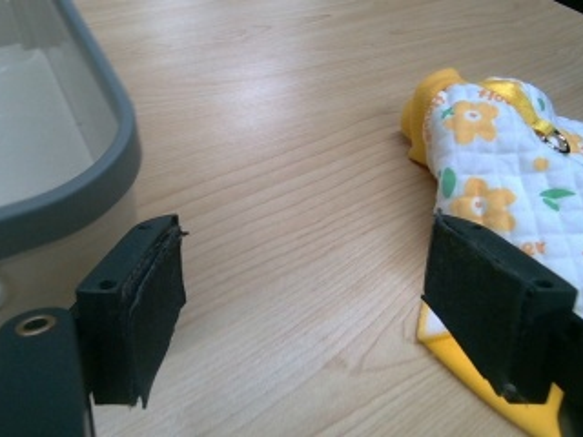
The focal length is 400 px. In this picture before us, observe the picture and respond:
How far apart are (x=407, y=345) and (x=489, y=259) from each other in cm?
11.7

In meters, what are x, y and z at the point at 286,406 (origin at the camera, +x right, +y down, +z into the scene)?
(-0.002, 0.076, 0.159)

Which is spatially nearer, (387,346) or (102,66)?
(102,66)

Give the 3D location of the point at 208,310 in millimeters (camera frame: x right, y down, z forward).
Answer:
(-38, 42, 180)

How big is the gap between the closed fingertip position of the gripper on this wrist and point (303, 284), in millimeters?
88

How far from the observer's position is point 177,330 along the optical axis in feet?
0.56

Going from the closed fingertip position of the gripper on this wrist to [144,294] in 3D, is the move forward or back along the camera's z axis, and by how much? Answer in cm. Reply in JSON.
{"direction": "back", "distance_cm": 4.0}

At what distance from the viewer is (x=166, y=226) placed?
0.297 feet

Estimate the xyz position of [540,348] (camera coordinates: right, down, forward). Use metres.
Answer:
(0.044, 0.023, 0.074)

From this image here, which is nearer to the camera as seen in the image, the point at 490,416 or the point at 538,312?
the point at 538,312

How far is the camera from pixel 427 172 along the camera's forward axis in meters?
0.27

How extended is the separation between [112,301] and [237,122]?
8.63 inches

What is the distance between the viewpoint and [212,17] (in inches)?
14.01

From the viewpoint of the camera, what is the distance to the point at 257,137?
0.26 m

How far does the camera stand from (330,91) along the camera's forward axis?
0.31 meters

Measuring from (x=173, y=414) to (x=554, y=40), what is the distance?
1.659 ft

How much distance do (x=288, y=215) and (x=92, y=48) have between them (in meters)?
0.13

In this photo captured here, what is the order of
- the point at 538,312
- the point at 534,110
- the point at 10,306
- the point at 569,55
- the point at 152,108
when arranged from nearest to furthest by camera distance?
the point at 538,312 → the point at 10,306 → the point at 534,110 → the point at 152,108 → the point at 569,55

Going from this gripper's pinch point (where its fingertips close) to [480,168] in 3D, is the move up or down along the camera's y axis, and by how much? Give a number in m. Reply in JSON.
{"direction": "up", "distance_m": 0.031}

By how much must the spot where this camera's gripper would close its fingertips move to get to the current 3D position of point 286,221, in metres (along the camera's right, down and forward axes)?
(-0.005, -0.005, 0.108)

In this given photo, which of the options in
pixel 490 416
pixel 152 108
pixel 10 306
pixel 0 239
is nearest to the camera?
pixel 0 239

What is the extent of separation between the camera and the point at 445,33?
0.41 meters

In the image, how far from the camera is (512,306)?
7.5 centimetres

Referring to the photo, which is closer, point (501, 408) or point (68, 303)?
point (68, 303)

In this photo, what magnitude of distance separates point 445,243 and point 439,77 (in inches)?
7.20

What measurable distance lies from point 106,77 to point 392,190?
0.18 meters

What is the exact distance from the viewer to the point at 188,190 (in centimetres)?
22.3
